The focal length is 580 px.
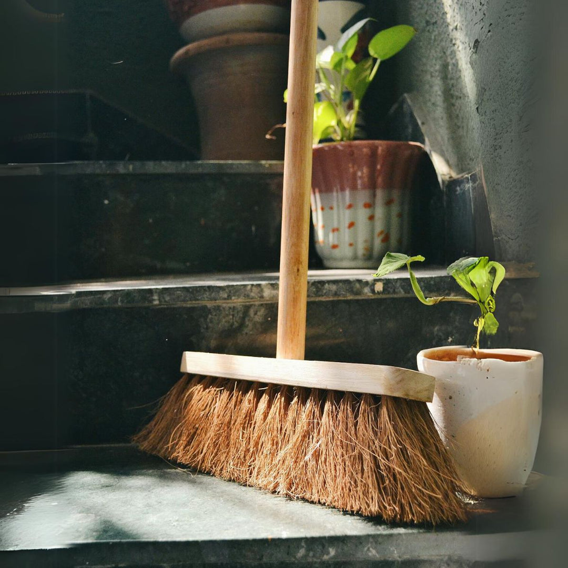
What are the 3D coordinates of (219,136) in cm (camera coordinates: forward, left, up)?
(134, 15, 34)

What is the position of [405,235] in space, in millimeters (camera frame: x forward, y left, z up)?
(1082, -225, 90)

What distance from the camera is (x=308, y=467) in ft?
2.16

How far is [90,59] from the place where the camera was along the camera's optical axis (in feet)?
4.83

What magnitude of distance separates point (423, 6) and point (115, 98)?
78 cm

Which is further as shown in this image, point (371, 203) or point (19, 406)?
point (371, 203)

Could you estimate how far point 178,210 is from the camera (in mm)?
1082

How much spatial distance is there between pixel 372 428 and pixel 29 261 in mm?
684

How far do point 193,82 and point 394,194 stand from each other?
60 centimetres

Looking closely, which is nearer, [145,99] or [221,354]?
[221,354]

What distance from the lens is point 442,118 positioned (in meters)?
1.04

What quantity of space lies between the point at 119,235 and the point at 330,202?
390mm

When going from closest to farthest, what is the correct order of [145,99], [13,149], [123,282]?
[123,282]
[13,149]
[145,99]

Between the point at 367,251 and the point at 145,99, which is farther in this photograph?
the point at 145,99

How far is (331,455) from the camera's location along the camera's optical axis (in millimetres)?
641

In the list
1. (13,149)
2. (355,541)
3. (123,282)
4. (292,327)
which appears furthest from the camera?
(13,149)

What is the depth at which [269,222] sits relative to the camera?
3.67 feet

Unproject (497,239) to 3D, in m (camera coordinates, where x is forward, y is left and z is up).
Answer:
(0.83, -0.30, 0.06)

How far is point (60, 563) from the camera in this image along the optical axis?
1.82 feet

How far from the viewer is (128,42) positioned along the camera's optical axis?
1.52 metres

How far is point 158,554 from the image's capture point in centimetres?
56

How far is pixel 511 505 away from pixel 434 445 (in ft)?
0.39

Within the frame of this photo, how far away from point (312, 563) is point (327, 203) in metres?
0.66
